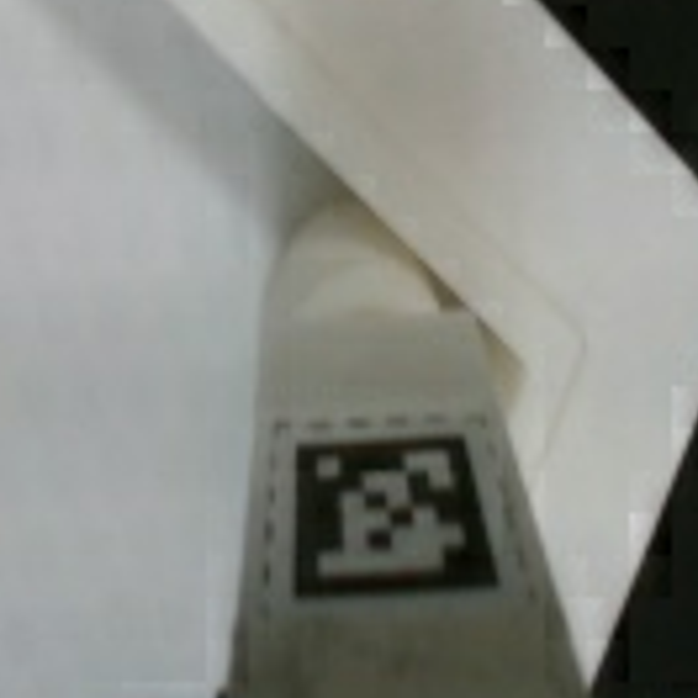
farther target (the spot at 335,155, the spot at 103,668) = the spot at 103,668
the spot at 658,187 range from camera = 13 centimeters
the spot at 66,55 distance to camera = 14 centimeters
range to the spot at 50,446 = 16 centimeters
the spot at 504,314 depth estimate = 13 centimeters
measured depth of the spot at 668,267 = 13 centimeters
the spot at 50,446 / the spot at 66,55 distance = 4 centimeters
